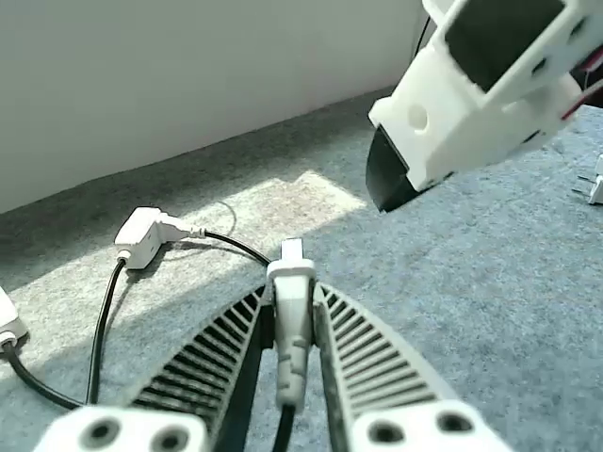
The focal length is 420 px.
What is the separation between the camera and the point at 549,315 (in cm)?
26.8

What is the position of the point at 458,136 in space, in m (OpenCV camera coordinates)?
(0.053, -0.030, 0.143)

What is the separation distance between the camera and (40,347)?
26.9 cm

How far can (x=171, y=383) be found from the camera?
0.285 ft

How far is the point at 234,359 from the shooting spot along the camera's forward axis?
0.097 m

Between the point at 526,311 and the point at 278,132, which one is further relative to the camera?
the point at 278,132

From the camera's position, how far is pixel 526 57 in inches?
4.52

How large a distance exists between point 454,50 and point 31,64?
36.6 cm

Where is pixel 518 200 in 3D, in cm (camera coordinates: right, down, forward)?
(19.2, -2.3, 37.7)

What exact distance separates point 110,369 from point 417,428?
0.230m

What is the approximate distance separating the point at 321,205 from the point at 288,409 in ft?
0.911

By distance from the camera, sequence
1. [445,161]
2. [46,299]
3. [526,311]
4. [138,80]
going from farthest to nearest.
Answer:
[138,80]
[46,299]
[526,311]
[445,161]

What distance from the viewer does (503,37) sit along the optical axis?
4.67 inches

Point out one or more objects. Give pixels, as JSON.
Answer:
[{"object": "held plug", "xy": [293, 293]}]

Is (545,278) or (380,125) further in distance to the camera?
(545,278)

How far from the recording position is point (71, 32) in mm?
367

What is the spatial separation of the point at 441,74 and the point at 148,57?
35.5 cm

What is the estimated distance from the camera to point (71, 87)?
1.271 feet
